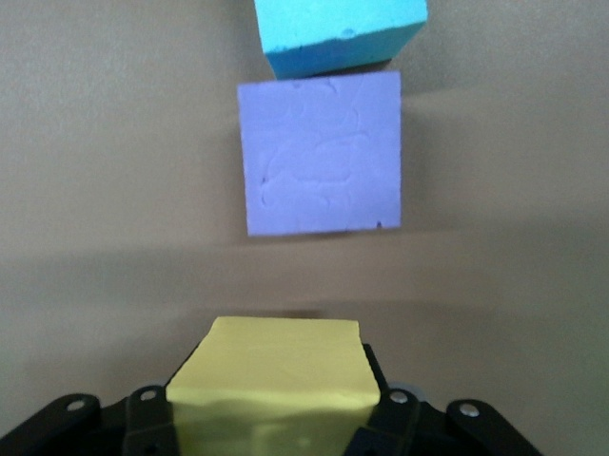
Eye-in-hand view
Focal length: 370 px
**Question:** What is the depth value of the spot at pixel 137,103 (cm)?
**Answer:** The camera is 19.0 centimeters from the spot at pixel 137,103.

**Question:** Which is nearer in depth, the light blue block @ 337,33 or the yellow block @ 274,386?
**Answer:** The yellow block is in front.

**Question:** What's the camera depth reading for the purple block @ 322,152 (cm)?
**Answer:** It's about 14.0 centimeters away.

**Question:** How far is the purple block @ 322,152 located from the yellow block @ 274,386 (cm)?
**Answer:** About 8.3 centimeters apart.

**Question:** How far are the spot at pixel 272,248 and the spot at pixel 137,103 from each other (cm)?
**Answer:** Around 10.4 centimeters.

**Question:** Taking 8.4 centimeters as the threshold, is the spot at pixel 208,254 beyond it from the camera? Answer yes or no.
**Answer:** Yes.

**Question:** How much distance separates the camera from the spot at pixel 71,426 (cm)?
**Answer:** Somewhere near 9.6 centimeters.

